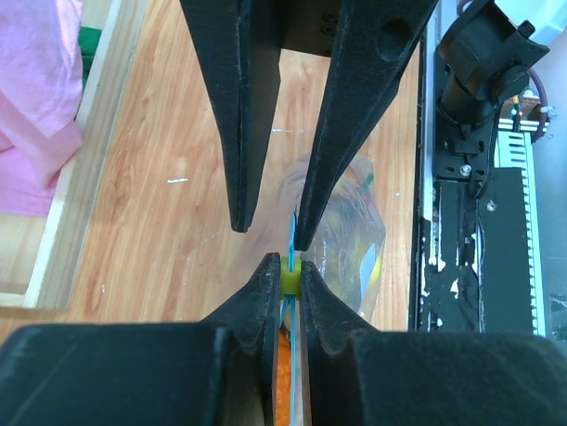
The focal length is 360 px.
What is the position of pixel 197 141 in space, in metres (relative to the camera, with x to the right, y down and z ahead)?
(-0.113, -0.094, 0.481)

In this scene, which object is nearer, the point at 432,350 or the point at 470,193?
the point at 432,350

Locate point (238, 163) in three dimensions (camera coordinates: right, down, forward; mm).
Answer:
(-14, -16, 118)

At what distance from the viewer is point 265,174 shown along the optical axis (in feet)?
1.50

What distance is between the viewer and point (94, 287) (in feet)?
1.41

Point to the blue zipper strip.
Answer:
[291, 237]

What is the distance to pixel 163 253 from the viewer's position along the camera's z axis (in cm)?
43.6

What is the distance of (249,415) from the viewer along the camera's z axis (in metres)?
0.05

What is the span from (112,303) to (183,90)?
29.4 cm

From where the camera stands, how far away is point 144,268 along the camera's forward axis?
1.416 feet

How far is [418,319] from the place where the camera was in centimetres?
38.7

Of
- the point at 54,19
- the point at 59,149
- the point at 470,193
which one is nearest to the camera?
the point at 54,19

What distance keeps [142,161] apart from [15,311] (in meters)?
0.23

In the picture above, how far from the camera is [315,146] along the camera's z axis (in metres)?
0.11

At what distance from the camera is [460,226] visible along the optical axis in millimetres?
413

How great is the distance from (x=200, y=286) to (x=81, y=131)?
234 millimetres

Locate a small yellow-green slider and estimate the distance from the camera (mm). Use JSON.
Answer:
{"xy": [289, 277], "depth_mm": 115}

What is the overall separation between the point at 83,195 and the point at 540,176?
0.55 m

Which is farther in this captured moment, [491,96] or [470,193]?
[470,193]
